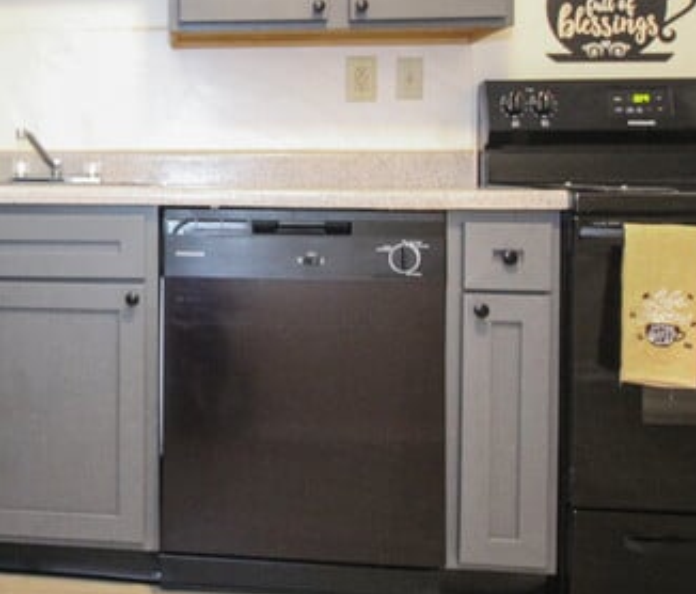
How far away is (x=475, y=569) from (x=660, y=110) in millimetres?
1297

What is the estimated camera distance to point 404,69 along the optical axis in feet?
7.08

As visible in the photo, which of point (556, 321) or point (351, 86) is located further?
point (351, 86)

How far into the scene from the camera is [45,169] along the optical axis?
217 cm

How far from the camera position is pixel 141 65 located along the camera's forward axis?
85.1 inches

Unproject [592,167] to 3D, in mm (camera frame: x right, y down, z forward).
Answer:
(678, -366, 2061)

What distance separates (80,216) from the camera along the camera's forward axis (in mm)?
1647

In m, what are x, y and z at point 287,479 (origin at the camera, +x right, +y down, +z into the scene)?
(-0.14, 0.40, 1.68)

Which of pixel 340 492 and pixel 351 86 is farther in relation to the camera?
pixel 351 86

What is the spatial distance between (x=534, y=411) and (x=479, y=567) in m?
0.37

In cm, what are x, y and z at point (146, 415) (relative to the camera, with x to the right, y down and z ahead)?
(-46, 26, 168)

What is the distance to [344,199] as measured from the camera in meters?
1.59

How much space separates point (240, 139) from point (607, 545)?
144cm

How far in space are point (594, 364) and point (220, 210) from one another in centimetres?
87

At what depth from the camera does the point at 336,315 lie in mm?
1633

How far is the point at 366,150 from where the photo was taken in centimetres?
218

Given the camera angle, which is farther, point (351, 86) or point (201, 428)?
point (351, 86)

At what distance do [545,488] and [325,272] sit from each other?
2.21 ft

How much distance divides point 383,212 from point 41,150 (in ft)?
3.67

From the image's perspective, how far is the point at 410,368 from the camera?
64.9 inches

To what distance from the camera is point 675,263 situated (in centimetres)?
151
